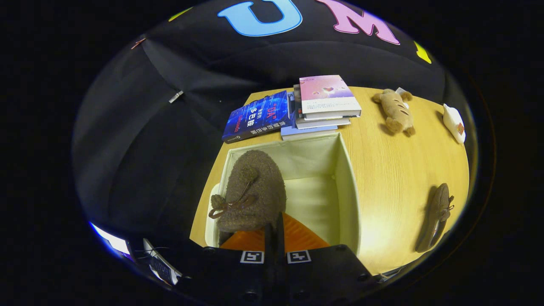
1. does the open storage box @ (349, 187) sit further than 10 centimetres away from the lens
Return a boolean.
true
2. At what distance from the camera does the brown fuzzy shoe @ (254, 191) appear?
about 13.5 centimetres
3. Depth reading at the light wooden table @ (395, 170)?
about 27.7 centimetres
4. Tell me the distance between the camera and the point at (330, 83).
about 39.9 centimetres
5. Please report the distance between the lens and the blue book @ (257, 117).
about 46.5 centimetres
